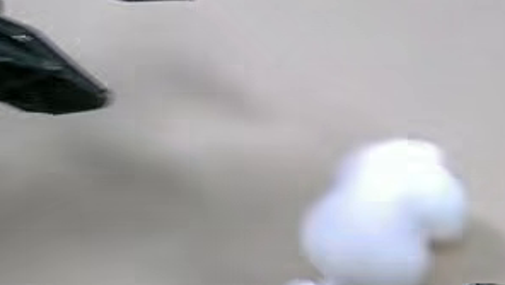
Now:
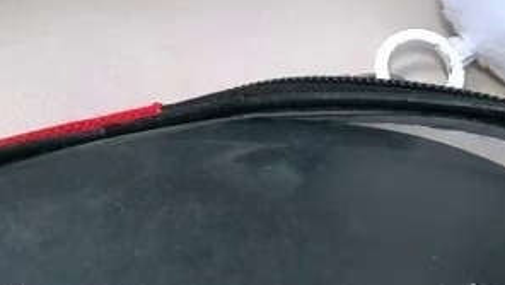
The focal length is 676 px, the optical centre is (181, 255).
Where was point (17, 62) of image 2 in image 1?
out of view
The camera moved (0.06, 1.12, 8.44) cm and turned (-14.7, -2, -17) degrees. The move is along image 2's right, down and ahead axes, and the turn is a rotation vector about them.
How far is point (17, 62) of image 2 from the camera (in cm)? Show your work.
In image 1: out of view, so can't triangulate
Depth by eye ≈ 17.0 cm
